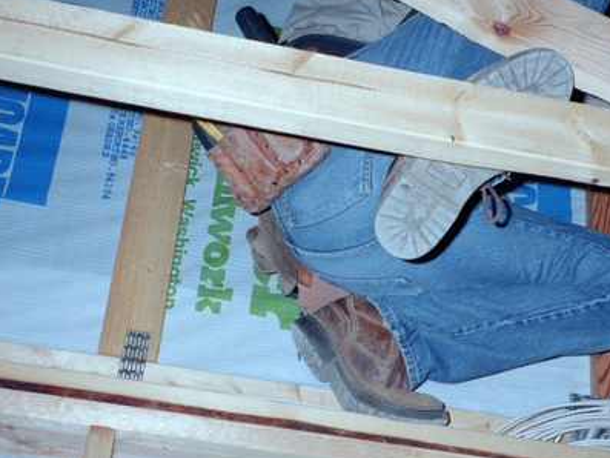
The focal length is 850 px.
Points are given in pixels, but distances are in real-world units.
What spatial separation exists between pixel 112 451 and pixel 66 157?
766mm

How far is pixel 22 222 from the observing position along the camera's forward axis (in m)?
1.97

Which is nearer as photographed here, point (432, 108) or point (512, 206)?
point (432, 108)

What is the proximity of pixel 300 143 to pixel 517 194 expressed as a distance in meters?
0.85

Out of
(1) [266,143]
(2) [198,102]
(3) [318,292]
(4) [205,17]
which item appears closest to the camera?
(2) [198,102]

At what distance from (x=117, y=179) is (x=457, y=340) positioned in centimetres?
88

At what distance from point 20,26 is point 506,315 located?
1056 mm

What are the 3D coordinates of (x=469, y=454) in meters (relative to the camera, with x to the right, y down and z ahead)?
(0.32, 0.44, 1.62)

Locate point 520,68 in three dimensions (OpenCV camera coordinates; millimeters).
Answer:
(317, -236, 1247)

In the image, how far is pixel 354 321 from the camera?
1661 millimetres

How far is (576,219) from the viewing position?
2.15 meters

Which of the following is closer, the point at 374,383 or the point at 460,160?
the point at 460,160

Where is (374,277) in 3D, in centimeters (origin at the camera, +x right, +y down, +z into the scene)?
(14, 10, 166)

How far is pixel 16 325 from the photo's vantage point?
1.85m

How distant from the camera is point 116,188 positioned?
2034 mm

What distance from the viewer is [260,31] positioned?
1701 millimetres

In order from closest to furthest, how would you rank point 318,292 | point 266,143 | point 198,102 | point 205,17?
1. point 198,102
2. point 266,143
3. point 318,292
4. point 205,17

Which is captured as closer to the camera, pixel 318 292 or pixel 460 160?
pixel 460 160

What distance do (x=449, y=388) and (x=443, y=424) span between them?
24cm

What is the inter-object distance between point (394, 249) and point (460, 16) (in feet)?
1.23

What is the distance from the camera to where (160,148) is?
6.70ft

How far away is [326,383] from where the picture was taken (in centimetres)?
186

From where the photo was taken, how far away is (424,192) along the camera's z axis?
1.30 m
